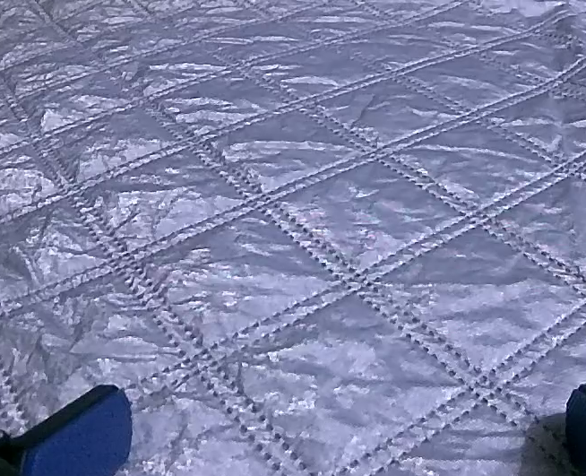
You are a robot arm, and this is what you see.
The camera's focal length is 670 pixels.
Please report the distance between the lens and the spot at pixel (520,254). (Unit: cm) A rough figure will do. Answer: 20 cm
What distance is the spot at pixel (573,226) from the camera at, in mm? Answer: 205 mm
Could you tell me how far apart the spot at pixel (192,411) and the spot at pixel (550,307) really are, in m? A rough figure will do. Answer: 0.10 m
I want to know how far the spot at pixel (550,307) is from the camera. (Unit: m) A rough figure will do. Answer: 0.18 m
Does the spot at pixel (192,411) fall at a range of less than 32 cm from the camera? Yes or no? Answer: yes
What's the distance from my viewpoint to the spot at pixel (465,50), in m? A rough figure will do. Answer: 0.32 m
